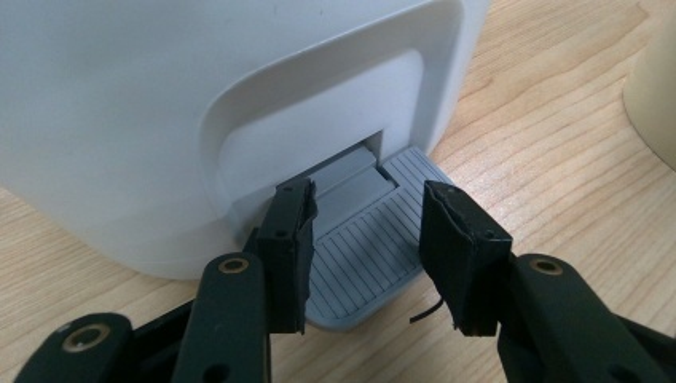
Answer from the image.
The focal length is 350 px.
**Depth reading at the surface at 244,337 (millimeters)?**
51

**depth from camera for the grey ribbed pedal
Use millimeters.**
98

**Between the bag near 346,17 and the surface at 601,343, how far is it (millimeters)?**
not visible

